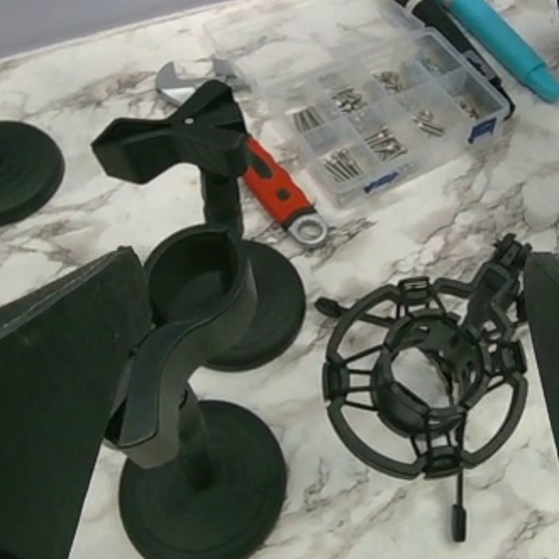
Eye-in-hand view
- Could you work out how far sideways the hand must move to line up with the round-based stand @ (193, 531) (centimeters)? Just the number. Count right as positive.
= -10.2
- find the forward offset of the round-based stand @ (193, 531) from the fingertips along the tool axis
Use centimeters. Just the number.
= 1.9
